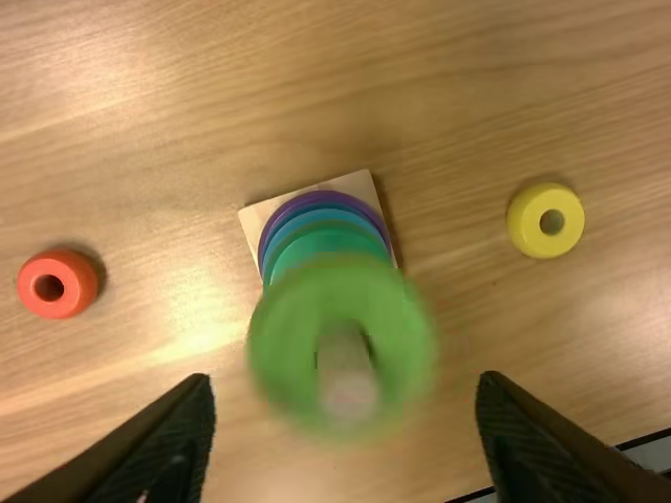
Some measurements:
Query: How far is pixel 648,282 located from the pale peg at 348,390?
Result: 30.4 centimetres
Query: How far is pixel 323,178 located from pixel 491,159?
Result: 11.2 centimetres
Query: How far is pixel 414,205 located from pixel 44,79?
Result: 24.0 centimetres
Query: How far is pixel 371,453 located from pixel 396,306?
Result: 22.2 centimetres
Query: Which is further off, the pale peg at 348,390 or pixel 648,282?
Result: pixel 648,282
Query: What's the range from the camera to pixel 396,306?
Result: 12.6 centimetres
